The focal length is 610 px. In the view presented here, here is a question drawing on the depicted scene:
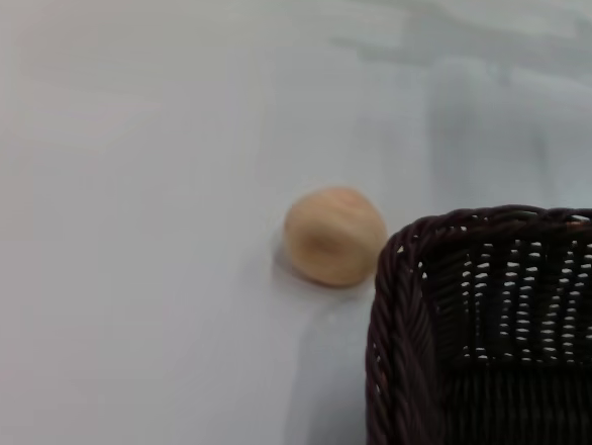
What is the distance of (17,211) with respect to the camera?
1.495 feet

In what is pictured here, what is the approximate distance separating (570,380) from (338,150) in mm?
245

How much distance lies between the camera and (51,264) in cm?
42.8

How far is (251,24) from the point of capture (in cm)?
61.9

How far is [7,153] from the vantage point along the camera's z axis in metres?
0.491

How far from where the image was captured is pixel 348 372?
0.393m

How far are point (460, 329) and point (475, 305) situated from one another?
0.018 meters

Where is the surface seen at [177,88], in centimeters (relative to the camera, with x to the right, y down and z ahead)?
(-10.6, -12.0, 55.1)

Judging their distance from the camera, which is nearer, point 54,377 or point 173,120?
point 54,377

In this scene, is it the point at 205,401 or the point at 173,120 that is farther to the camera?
the point at 173,120

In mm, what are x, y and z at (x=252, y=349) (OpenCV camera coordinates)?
(-28, 82, 396)

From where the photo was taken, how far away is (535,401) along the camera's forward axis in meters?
0.375

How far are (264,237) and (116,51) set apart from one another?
25.8 centimetres

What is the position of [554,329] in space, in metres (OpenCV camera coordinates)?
(0.157, 0.065, 0.381)

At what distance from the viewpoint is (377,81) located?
0.575 meters

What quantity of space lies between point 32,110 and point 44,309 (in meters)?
0.201

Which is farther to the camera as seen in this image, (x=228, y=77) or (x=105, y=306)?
(x=228, y=77)

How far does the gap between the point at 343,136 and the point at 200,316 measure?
0.684 feet

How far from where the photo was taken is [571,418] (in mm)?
369

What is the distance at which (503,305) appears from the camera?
1.233 feet

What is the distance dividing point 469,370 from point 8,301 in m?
0.301
